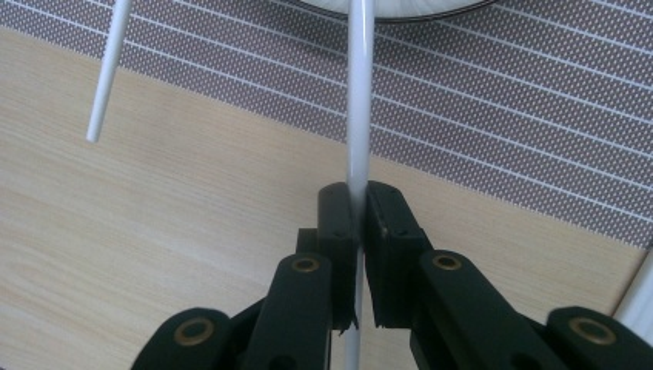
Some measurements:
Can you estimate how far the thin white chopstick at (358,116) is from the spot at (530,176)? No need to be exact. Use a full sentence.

From the spot at (530,176) to the thin white chopstick at (358,116) it is 11 cm.

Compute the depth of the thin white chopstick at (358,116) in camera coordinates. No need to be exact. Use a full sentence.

Relative to the camera, the thin white chopstick at (358,116) sits at a depth of 9 cm.

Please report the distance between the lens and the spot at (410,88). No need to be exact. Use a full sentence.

The depth of the spot at (410,88) is 15 cm.

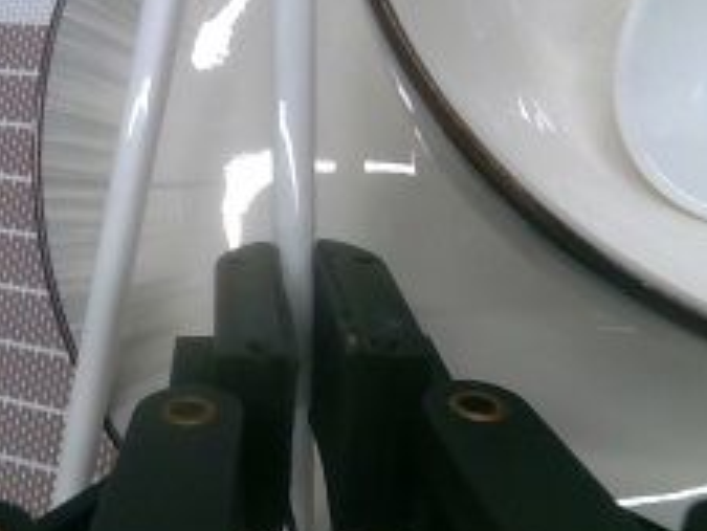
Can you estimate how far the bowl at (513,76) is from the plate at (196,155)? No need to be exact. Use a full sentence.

From the plate at (196,155) to the bowl at (513,76) it is 6 cm.

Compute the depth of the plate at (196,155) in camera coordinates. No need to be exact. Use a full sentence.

Relative to the camera, the plate at (196,155) sits at a depth of 13 cm.

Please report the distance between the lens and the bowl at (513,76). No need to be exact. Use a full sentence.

The depth of the bowl at (513,76) is 12 cm.

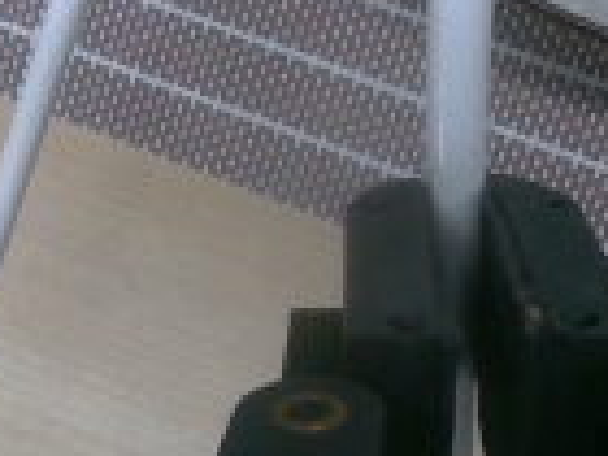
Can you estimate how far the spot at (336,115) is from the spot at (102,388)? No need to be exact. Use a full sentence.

From the spot at (102,388) to the spot at (336,115) it is 7 cm.

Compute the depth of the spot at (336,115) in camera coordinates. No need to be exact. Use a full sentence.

Relative to the camera, the spot at (336,115) sits at a depth of 16 cm.

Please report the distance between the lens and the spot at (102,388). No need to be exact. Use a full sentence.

The depth of the spot at (102,388) is 18 cm.

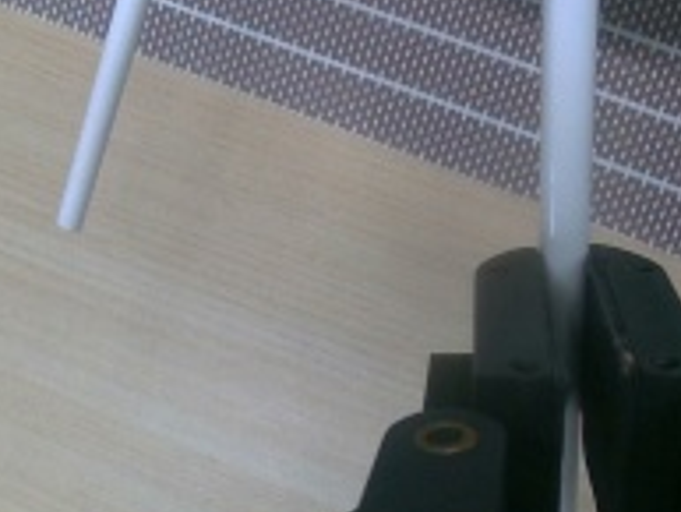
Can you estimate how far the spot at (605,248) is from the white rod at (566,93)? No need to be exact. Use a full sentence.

From the white rod at (566,93) to the spot at (605,248) it is 2 cm.

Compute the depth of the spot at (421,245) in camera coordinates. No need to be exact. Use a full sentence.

Relative to the camera, the spot at (421,245) sits at a depth of 17 cm.

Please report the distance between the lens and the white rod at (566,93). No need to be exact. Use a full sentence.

The depth of the white rod at (566,93) is 8 cm.

